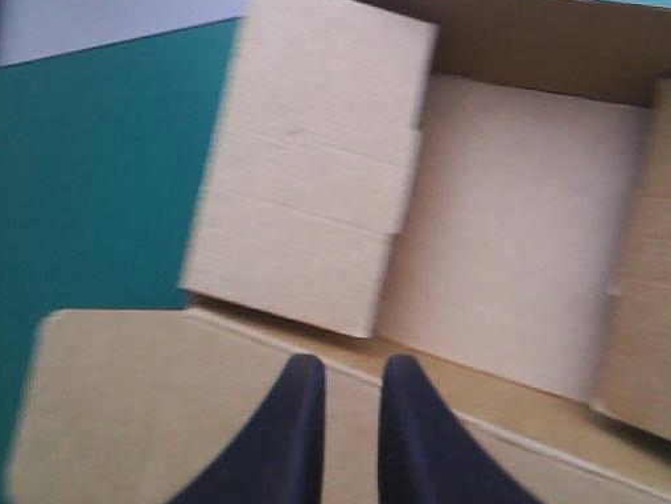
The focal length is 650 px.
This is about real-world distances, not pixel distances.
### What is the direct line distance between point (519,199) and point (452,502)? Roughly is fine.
35cm

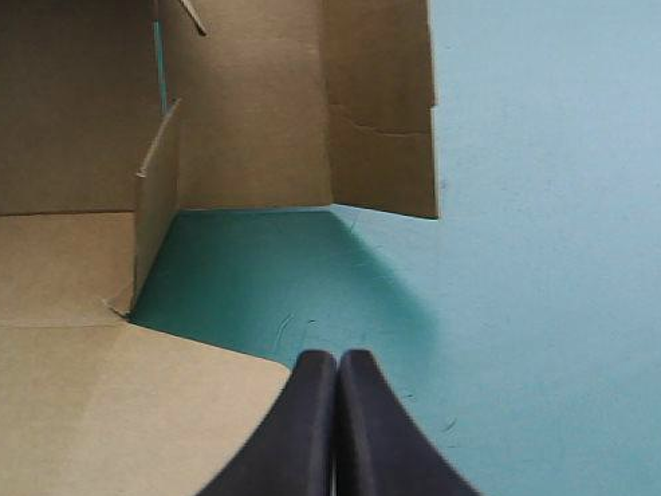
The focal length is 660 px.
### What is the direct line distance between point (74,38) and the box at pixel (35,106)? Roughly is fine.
5cm

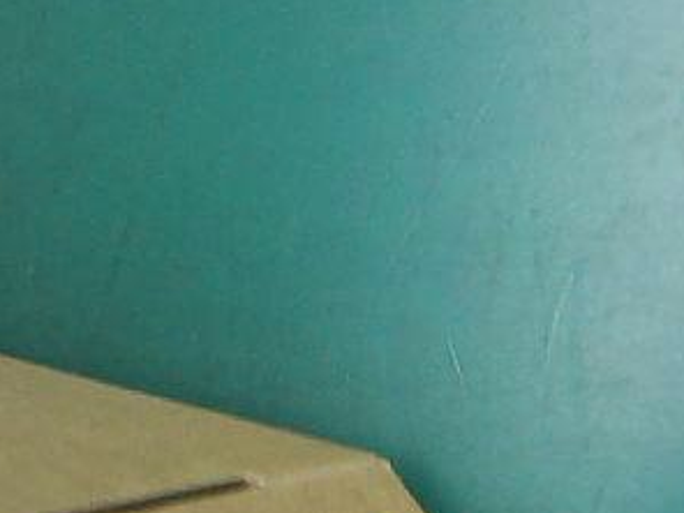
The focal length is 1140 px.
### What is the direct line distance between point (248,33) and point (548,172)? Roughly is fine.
9cm

